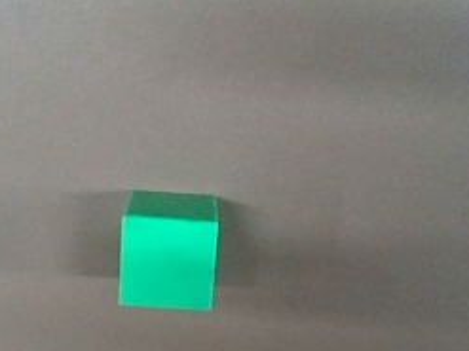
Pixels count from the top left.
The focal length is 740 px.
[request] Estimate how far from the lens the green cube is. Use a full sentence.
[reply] From the lens, the green cube is about 26.2 cm away.
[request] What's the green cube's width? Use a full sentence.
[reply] In reality, the green cube is 3.3 cm wide.
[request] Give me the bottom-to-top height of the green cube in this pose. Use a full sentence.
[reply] As it sits, the green cube is 3.7 cm tall.
